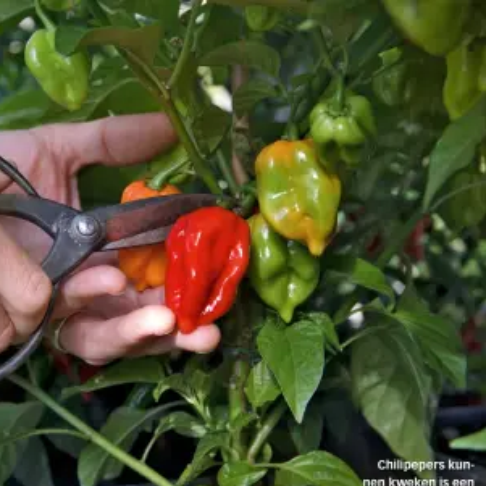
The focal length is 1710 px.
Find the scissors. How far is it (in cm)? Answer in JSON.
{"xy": [57, 260], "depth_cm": 67.5}
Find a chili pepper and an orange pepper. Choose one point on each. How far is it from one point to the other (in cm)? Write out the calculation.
Chili pepper: at (205, 265), depth ≈ 65.4 cm
Orange pepper: at (146, 255), depth ≈ 71.2 cm
Difference across the image ≈ 2.1 cm
Depth difference = 71.2 - 65.4 = 5.8 cm
Distance = sqrt(difference across the image^2 + depth difference^2) = sqrt(2.1^2 + 5.8^2) = 6.2 cm
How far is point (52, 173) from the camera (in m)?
0.798
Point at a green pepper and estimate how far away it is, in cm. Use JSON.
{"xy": [280, 268], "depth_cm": 66.7}
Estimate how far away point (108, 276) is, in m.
0.669
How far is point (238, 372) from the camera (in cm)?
70.1
